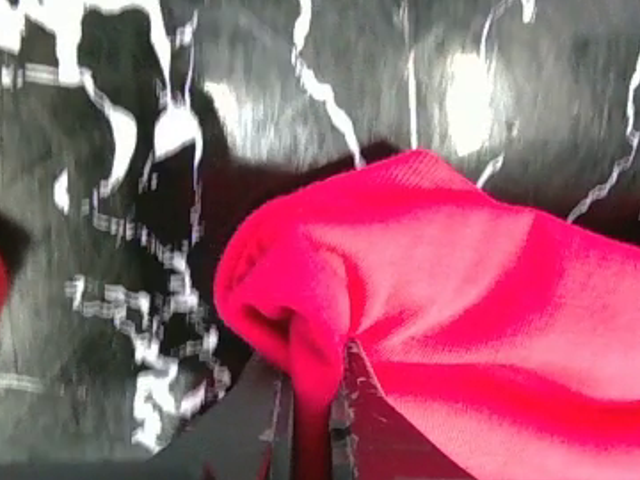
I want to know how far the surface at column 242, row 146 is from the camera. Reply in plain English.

It's 0.139 m away.

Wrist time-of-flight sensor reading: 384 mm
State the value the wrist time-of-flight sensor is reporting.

384 mm

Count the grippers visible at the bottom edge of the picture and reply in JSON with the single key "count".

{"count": 1}

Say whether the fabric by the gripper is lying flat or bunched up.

bunched up

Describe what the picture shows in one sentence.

A gripper is at a bunched-up, bright pinkish-red piece of fabric above a shiny black surface with white marble-like veins.

